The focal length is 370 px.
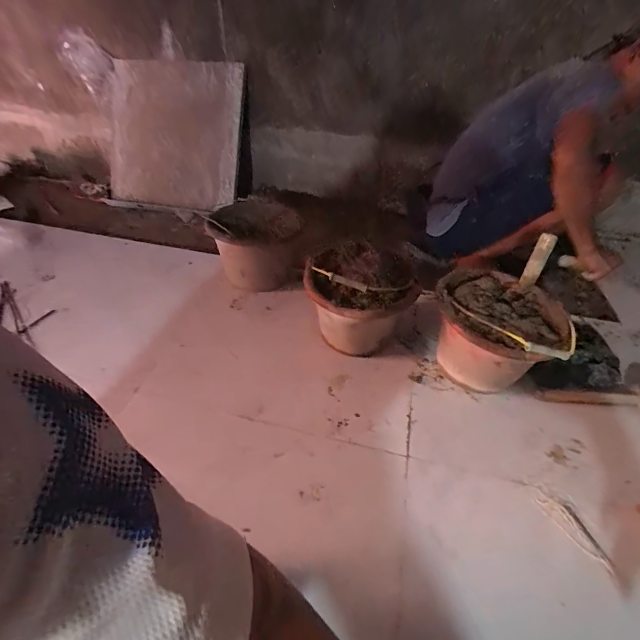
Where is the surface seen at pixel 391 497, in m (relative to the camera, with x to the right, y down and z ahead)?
(0.125, 0.313, 0.644)

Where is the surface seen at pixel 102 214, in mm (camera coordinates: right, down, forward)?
(-917, -445, 1542)

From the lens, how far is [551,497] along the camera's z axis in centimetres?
65.0

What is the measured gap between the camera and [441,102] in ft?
3.155

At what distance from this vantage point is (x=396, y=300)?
2.566 ft

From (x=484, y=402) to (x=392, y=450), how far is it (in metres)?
0.246

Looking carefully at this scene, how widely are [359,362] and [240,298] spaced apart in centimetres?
41.8

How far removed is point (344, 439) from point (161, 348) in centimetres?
49.0

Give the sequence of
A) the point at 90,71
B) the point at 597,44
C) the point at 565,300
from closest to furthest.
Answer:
1. the point at 597,44
2. the point at 565,300
3. the point at 90,71

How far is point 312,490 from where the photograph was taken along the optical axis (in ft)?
2.133

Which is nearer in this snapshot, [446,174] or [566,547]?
[566,547]

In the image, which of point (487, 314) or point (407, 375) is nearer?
point (487, 314)

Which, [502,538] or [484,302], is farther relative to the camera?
[484,302]

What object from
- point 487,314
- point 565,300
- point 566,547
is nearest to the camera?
point 566,547

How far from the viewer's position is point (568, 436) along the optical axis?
753 millimetres

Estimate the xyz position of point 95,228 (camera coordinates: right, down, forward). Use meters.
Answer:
(-0.921, -0.377, 1.506)

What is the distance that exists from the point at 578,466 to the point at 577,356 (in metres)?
0.258

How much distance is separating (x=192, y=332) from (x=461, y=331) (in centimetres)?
66.0

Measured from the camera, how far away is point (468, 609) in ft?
1.725

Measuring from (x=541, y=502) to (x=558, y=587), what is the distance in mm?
130

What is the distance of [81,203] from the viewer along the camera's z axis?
159.1 centimetres

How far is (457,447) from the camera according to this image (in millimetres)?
725

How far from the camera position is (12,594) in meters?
0.100
